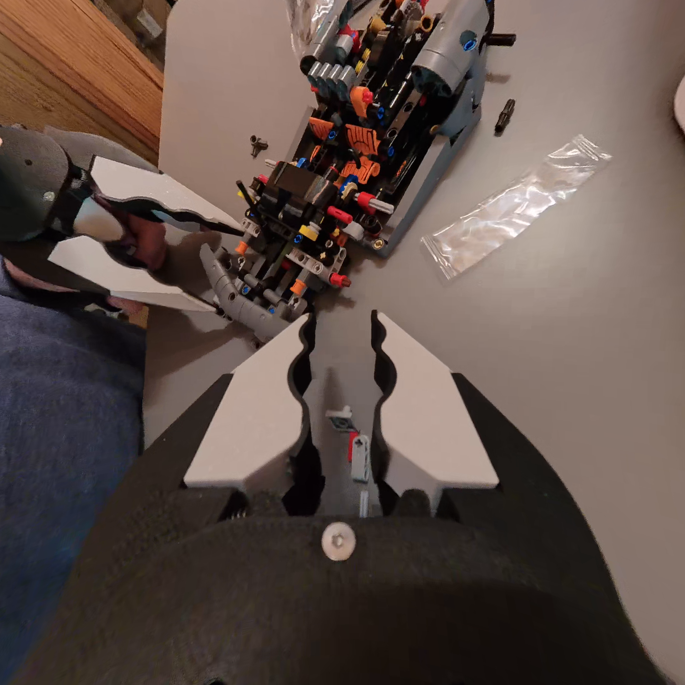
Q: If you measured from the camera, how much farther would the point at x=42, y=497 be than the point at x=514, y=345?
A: 53 mm
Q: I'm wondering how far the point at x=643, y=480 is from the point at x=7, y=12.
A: 719 mm
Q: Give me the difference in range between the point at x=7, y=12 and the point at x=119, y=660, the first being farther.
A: 303 mm
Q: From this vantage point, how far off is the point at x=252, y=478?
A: 63 mm
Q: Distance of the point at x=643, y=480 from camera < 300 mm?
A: yes
